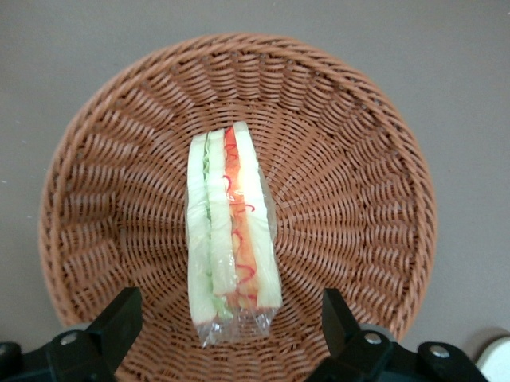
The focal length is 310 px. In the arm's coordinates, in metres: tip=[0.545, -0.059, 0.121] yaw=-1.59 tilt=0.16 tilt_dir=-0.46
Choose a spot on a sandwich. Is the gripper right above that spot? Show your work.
Sandwich: pixel (232, 238)
Going straight down, the gripper lands at: (234, 293)
Gap right in the image ~ -0.001 m
Gap up in the image ~ 0.028 m
Image right, in the arm's axes = (cos(yaw), sin(yaw)) = (cos(-1.59), sin(-1.59)) = (-0.019, -1.000)
Image up, in the arm's axes = (-sin(yaw), cos(yaw)) = (1.000, -0.019)
Move = gap right * image right + gap up * image up = -0.001 * (-0.019, -1.000) + 0.028 * (1.000, -0.019) = (0.028, 0.000) m
New position = tip + move = (0.545, -0.059) + (0.028, 0.000) = (0.573, -0.059) m
Length of the move = sqrt(0.028**2 + 0.000**2) = 0.028 m
Lined up (within 0.02 m)? 0.028 >= 0.02, so no
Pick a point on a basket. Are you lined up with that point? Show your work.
Basket: pixel (374, 199)
Going straight down, the gripper lands at: (234, 293)
Gap right in the image ~ 0.121 m
Gap up in the image ~ 0.046 m
Image right, in the arm's axes = (cos(yaw), sin(yaw)) = (cos(-1.59), sin(-1.59)) = (-0.019, -1.000)
Image up, in the arm's axes = (-sin(yaw), cos(yaw)) = (1.000, -0.019)
Move = gap right * image right + gap up * image up = 0.121 * (-0.019, -1.000) + 0.046 * (1.000, -0.019) = (0.044, -0.122) m
New position = tip + move = (0.545, -0.059) + (0.044, -0.122) = (0.589, -0.181) m
Length of the move = sqrt(0.044**2 + (-0.122)**2) = 0.130 m
Lined up (within 0.02 m)? 0.130 >= 0.02, so no
